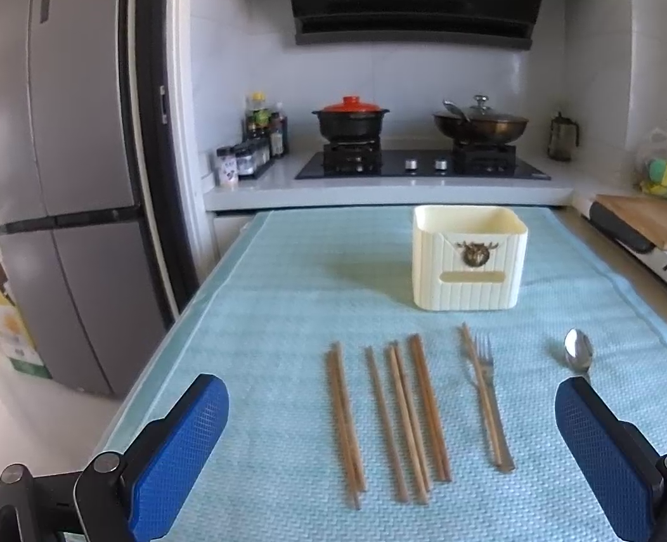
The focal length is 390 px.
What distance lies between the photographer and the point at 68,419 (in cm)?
132.2

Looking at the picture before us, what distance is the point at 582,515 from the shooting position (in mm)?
244

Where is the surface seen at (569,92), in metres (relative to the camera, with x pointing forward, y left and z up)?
(1.230, -0.907, 0.718)

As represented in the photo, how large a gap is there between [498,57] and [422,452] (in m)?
1.485

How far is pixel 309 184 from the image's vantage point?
1.051 meters

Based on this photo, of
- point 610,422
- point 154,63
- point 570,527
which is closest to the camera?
point 610,422

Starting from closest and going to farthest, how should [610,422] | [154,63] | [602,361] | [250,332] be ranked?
[610,422] < [602,361] < [250,332] < [154,63]

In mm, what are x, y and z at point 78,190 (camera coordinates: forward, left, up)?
(1014, 803, 241)

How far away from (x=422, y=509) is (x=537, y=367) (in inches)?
9.78

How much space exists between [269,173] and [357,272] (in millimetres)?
648

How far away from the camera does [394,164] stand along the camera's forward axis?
3.891ft

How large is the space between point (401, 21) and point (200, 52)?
0.720 metres

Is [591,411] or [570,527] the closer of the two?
[591,411]

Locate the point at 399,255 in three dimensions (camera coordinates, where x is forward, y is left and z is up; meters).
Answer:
(0.748, -0.127, 0.029)

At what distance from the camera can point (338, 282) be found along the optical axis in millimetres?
670

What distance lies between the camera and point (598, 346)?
0.447 metres

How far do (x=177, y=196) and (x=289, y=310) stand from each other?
571 millimetres

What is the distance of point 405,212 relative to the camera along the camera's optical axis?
96.9 centimetres

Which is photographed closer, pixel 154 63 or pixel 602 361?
pixel 602 361

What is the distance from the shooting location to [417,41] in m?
1.254

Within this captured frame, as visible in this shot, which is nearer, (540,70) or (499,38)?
(499,38)

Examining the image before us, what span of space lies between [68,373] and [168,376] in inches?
54.49

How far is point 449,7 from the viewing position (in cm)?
108.8
